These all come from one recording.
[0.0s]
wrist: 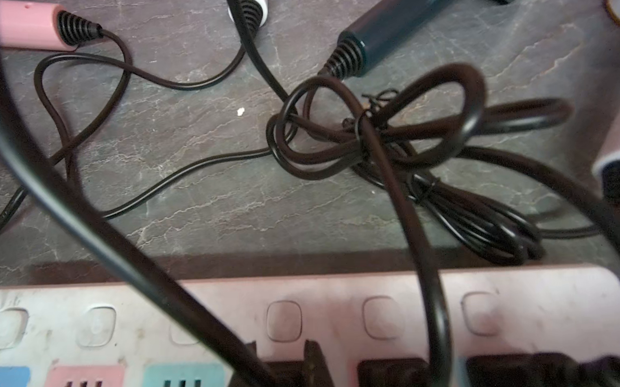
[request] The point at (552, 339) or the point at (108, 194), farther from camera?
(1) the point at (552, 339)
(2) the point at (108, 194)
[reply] 2
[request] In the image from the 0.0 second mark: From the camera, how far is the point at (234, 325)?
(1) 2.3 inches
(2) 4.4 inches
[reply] 2
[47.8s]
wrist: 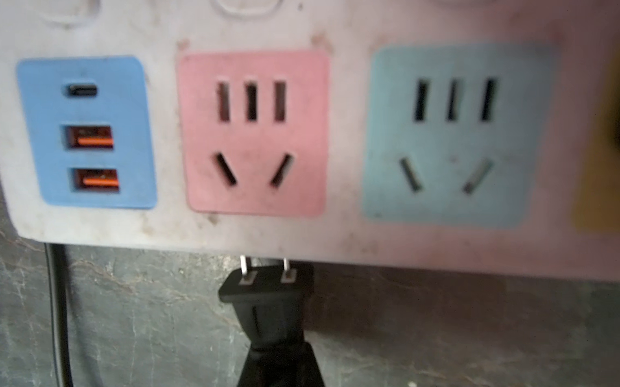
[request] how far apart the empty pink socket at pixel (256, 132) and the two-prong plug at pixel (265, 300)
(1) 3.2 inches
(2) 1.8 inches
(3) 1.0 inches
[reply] 2
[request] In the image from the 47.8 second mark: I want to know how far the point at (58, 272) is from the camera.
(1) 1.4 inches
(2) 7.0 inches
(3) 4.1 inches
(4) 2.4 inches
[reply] 3
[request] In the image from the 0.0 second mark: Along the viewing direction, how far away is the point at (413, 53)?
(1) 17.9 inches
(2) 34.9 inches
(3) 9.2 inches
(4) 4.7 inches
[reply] 3
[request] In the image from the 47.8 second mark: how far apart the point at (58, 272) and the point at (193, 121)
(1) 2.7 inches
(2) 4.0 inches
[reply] 2
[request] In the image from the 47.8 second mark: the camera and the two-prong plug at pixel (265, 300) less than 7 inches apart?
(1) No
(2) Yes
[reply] 2
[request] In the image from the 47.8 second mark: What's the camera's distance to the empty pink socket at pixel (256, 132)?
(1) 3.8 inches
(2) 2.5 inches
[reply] 2
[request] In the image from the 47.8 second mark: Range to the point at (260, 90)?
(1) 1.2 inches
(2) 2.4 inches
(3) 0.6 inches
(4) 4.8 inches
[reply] 2
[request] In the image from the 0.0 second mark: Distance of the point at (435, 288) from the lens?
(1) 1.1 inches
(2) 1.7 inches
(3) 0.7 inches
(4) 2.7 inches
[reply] 4
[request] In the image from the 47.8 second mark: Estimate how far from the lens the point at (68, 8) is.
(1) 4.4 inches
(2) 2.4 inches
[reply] 2
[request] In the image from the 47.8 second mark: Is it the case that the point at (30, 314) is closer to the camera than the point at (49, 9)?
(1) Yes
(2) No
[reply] 2
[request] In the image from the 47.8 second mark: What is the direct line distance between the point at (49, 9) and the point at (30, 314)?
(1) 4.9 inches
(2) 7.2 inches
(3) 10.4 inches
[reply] 1
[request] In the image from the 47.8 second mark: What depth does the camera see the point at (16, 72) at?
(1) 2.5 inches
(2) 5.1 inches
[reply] 1
